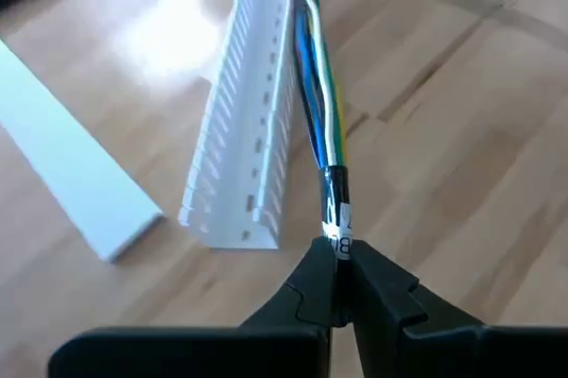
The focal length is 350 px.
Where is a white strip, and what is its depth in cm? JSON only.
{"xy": [113, 211], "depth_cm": 27.0}
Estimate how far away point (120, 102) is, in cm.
32.9
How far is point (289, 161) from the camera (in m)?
0.269
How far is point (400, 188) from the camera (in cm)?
24.5
